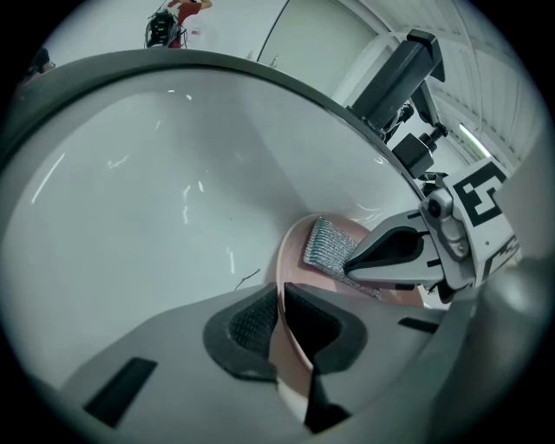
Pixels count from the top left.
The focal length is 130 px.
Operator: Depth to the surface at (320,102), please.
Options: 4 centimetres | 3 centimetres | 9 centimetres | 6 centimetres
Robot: 9 centimetres
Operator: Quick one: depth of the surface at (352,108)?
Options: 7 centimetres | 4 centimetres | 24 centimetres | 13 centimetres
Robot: 13 centimetres
